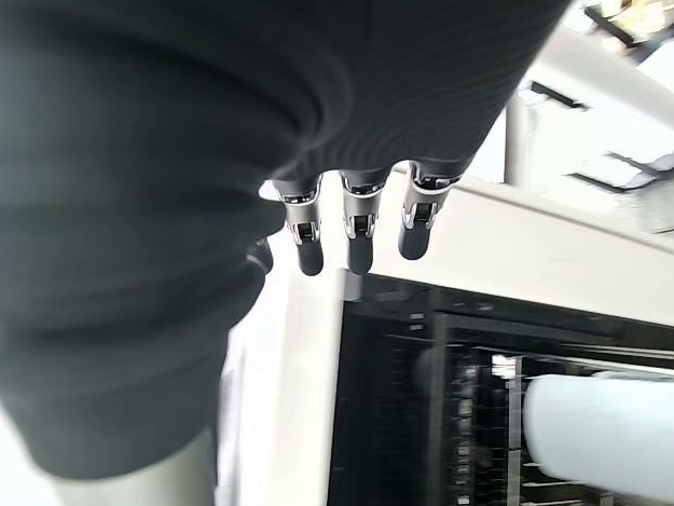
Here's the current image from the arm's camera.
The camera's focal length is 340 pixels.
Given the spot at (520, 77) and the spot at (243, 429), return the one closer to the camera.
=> spot at (520, 77)
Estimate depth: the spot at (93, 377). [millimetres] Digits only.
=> 50
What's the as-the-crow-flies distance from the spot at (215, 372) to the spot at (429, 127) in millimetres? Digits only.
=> 71
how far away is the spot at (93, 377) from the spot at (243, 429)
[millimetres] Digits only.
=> 241
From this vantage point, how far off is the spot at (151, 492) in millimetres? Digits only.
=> 60
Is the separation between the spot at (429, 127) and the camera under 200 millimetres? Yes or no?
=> Yes.
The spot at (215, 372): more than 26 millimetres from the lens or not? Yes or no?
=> Yes.
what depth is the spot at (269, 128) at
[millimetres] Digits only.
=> 54
